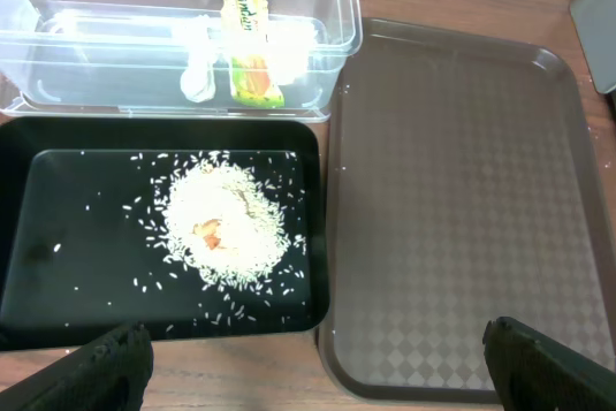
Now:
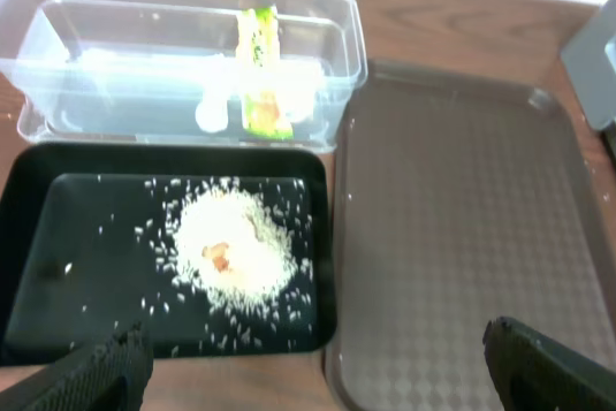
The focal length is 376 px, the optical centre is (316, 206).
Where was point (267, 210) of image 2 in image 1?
[259, 184]
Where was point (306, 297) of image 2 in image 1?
[300, 274]
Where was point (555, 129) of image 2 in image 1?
[559, 93]
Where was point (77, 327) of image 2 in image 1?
[71, 307]
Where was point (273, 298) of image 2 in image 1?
[266, 275]
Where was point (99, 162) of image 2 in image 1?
[82, 137]
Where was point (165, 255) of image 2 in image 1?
[155, 233]
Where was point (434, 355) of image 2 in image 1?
[426, 327]
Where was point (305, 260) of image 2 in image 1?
[298, 236]
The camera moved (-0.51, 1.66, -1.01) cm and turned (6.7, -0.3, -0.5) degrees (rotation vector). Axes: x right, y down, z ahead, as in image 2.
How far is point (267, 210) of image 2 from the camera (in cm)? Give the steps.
In image 1: (259, 184)
Lens distortion: small
With the camera's turn undone = (259, 184) rotated by (-6.7, 0.3, 0.5) degrees = (261, 228)
Shift in y = 228 - 210 = 18 px
Pixels from centre = 228 - 206 = 22 px
Depth = (focal length * move down - pixels from centre * move ahead) / shift = (376 * 1.66 - 22 * (-1.01)) / 18 = (624.16 - (-22.22)) / 18 = 646.38 / 18 = 35.9 cm
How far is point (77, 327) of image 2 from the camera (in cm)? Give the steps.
In image 1: (71, 307)
Lens distortion: small
With the camera's turn undone = (71, 307) rotated by (-6.7, 0.3, 0.5) degrees = (63, 353)
Shift in y = 353 - 327 = 26 px
Pixels from centre = 353 - 206 = 147 px
Depth = (focal length * move down - pixels from centre * move ahead) / shift = (376 * 1.66 - 147 * (-1.01)) / 26 = (624.16 - (-148.47)) / 26 = 772.63 / 26 = 29.7 cm
